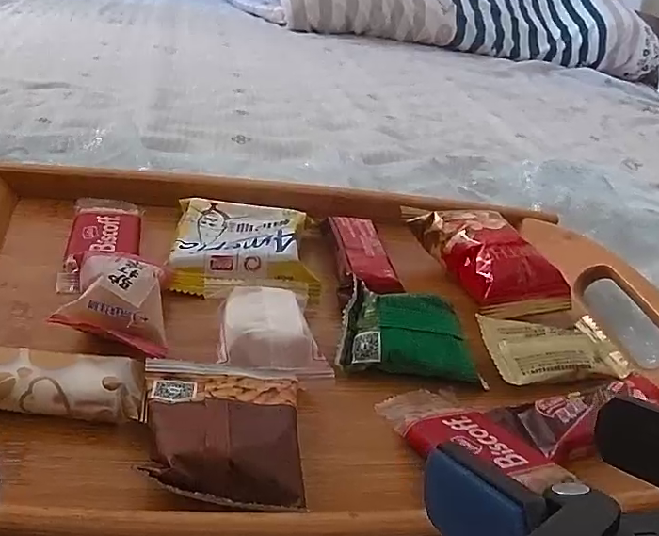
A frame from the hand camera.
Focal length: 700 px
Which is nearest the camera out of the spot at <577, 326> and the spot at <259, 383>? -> the spot at <259, 383>
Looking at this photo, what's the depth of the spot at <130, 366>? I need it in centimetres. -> about 23.4cm
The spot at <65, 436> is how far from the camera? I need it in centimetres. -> about 21.6cm
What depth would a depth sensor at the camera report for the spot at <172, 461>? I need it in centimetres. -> about 19.6cm
